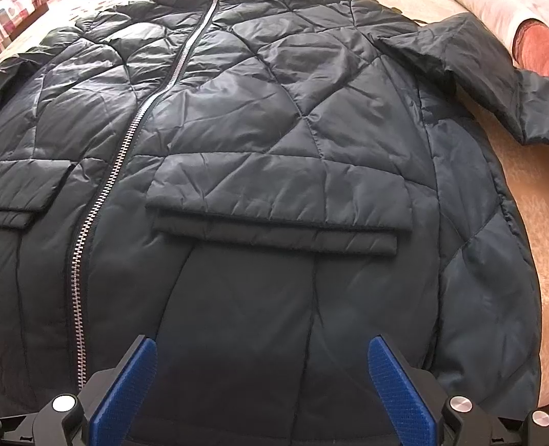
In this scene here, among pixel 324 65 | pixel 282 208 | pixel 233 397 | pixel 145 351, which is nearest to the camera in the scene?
pixel 145 351

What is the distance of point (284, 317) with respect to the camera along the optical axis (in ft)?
0.442

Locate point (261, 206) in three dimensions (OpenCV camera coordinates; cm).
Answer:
(-0.6, -0.8, 15.2)

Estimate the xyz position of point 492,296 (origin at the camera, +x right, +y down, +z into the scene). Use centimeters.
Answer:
(12.0, 3.6, 13.9)

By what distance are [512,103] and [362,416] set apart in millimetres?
279

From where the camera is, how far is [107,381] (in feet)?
0.241

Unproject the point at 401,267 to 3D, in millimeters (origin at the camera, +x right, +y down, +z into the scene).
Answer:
(63, 21, 146)

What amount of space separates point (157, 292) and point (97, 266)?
1.43 inches

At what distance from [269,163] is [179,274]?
0.075 metres

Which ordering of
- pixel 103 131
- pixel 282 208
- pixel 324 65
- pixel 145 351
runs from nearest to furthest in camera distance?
pixel 145 351 → pixel 282 208 → pixel 103 131 → pixel 324 65

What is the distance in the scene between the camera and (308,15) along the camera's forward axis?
1.014ft

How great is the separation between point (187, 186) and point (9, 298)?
4.93 inches

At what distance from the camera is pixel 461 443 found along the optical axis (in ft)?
0.161

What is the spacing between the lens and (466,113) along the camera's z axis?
0.743 feet

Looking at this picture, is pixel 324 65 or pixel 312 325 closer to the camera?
pixel 312 325

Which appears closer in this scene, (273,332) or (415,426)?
(415,426)

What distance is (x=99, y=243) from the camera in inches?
5.72

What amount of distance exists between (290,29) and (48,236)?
285 millimetres

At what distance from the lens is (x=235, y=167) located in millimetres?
166

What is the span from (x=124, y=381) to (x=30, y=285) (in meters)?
0.108

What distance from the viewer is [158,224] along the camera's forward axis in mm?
150

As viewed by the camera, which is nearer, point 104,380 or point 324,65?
point 104,380

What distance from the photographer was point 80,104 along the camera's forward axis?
207mm
